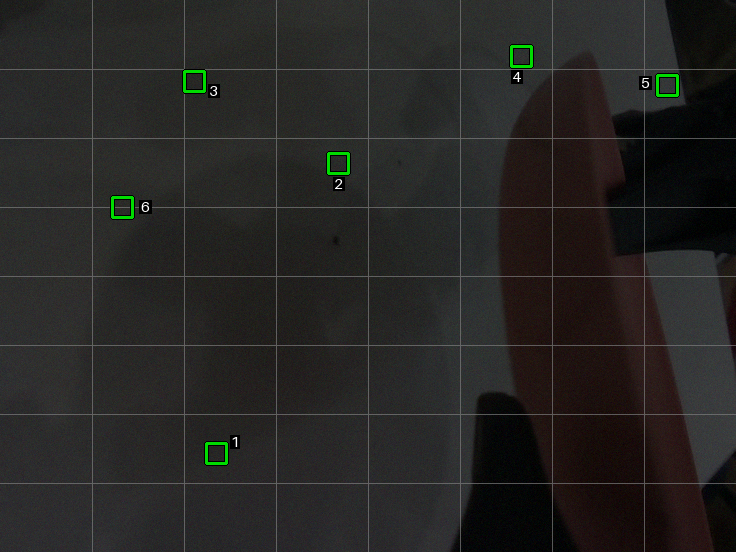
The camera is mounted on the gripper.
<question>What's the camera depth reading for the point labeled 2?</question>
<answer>34.5 cm.</answer>
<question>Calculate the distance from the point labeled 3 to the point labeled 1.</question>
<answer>15.2 cm.</answer>
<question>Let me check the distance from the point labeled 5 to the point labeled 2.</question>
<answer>45.0 cm.</answer>
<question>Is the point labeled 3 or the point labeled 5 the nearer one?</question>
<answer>The point labeled 3.</answer>
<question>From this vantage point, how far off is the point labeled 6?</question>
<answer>26.3 cm.</answer>
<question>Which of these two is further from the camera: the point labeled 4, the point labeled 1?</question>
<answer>The point labeled 4.</answer>
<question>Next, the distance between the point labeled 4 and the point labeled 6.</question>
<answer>31.8 cm.</answer>
